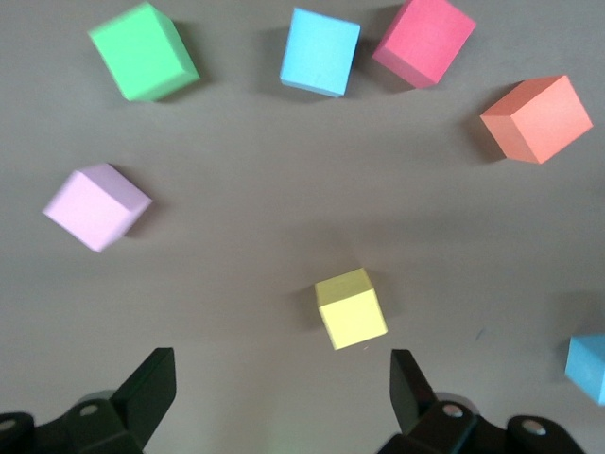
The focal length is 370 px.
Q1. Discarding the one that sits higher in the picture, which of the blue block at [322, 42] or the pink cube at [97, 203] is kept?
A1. the pink cube

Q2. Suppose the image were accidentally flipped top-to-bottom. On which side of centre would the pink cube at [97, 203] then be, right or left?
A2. left

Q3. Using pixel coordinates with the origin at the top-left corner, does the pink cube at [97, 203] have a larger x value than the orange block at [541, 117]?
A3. no

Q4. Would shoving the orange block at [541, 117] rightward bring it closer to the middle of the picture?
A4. no

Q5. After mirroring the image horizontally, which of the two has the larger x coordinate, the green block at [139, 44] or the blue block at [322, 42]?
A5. the green block

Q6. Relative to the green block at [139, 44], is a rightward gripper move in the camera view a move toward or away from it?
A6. away from

